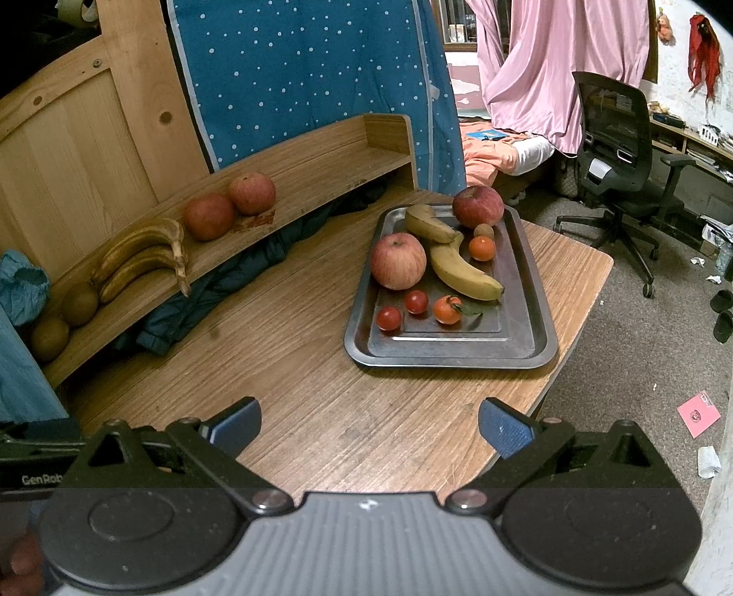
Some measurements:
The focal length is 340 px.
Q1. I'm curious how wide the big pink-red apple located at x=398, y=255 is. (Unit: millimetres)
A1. 61

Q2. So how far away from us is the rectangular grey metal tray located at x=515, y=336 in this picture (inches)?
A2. 12.3

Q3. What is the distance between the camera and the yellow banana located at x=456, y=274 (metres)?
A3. 0.351

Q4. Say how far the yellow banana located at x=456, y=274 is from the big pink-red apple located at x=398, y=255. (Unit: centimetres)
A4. 6.6

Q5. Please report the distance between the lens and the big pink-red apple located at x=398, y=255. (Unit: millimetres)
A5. 351

